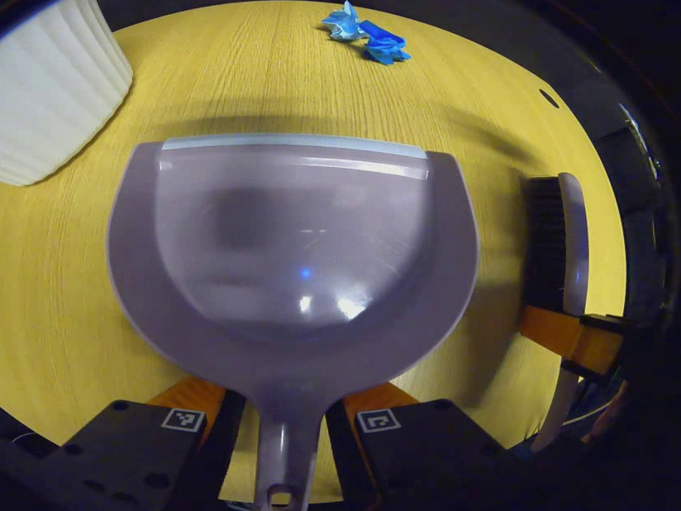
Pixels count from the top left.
**Question:** Estimate the distance from the camera to the spot at pixel (271, 303).
A) 14mm
B) 64mm
C) 137mm
D) 30mm
**Answer:** C) 137mm

**Question:** Not the pixel distance, the real one: how far is the spot at pixel (158, 406) from the dustpan near (292, 246)?
A) 181mm
B) 112mm
**Answer:** B) 112mm

**Question:** Any idea how far the spot at pixel (402, 74) is from the spot at pixel (141, 214)?
A) 929mm
B) 514mm
C) 285mm
**Answer:** C) 285mm

